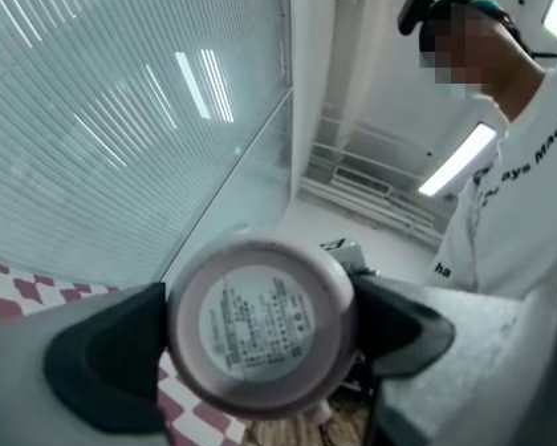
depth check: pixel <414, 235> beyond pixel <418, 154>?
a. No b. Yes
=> b
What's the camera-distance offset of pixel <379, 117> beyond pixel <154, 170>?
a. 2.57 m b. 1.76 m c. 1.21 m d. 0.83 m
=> b
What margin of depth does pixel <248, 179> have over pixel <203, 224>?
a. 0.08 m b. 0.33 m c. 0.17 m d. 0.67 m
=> b
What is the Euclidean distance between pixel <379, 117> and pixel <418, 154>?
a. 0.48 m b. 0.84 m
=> b
